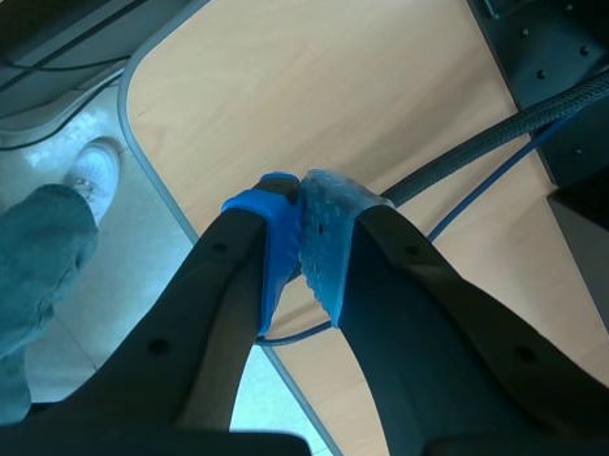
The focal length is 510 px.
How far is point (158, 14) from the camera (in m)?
0.726
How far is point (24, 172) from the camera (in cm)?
114.8
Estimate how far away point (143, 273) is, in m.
1.189
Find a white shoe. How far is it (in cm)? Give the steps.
Position in the image: (91, 177)
Endpoints: (83, 198), (114, 146)
Size in pixels = √((114 - 83)² + (198 - 146)²) = 61 px
Physical size ≈ 12.7 cm
Distance from the camera = focal length × physical size / size in pixels = 510 × 12.7 / 61 = 106.2 cm
